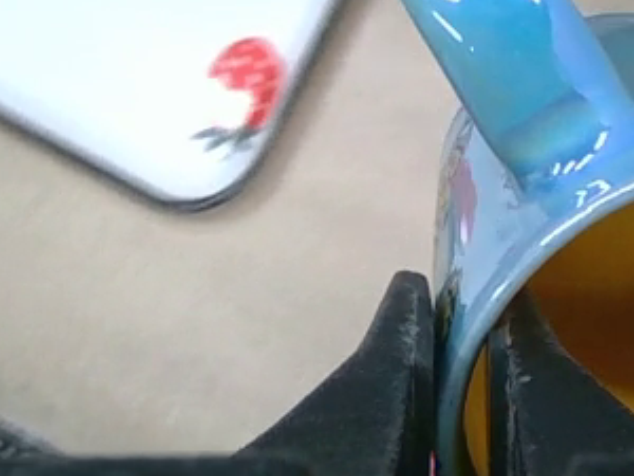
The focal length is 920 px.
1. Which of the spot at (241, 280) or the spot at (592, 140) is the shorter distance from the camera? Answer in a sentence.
Of the spot at (241, 280) and the spot at (592, 140), the camera is closer to the spot at (592, 140).
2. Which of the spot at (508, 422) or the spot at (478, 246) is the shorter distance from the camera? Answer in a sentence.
Of the spot at (508, 422) and the spot at (478, 246), the camera is closer to the spot at (508, 422).
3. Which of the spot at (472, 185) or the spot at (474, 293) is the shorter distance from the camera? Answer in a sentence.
Of the spot at (472, 185) and the spot at (474, 293), the camera is closer to the spot at (474, 293).
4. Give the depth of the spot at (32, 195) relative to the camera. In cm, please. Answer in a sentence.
The camera is separated from the spot at (32, 195) by 52.6 cm.
